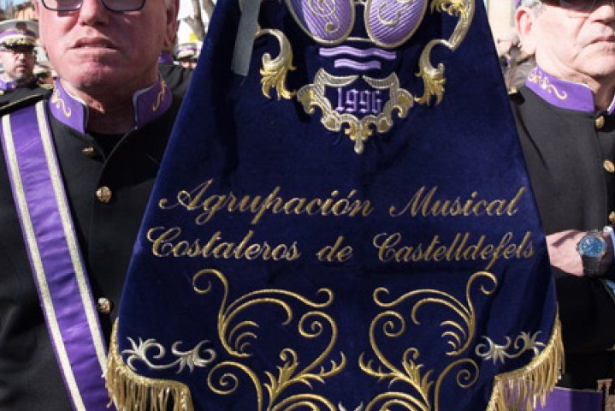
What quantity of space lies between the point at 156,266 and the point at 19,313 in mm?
431

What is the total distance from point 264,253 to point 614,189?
99 centimetres

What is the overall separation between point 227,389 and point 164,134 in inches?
23.0

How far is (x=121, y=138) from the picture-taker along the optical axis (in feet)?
5.78

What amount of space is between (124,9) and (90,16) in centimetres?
7

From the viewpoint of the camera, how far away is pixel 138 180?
67.8 inches

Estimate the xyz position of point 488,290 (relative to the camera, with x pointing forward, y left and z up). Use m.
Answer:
(1.51, -0.31, -0.14)

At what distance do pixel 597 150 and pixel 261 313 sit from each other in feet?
3.22

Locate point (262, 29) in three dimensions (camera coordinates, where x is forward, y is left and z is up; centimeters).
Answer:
(136, 7, 27)

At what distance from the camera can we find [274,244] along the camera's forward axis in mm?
1407

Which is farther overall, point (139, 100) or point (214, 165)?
point (139, 100)

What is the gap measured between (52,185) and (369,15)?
27.6 inches

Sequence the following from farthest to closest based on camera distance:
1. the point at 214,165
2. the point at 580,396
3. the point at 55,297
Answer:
the point at 580,396 > the point at 55,297 > the point at 214,165

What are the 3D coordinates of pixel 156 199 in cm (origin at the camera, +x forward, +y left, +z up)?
(135, 23, 1)

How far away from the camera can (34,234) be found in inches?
65.3

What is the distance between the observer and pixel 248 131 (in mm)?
1371

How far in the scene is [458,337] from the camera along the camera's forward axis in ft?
4.95

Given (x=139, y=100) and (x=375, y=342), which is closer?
(x=375, y=342)

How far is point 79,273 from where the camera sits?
1.64m

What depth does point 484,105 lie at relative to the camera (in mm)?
1473

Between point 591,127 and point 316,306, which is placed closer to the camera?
point 316,306

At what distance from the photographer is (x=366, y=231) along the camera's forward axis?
4.71 feet

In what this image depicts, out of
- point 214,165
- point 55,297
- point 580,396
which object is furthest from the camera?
point 580,396
